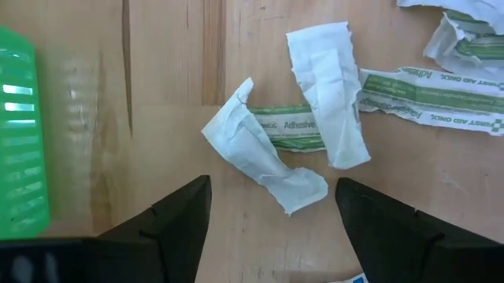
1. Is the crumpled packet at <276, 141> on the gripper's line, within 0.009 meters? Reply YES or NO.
NO.
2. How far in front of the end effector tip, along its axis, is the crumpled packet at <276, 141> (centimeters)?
0.6 centimeters.
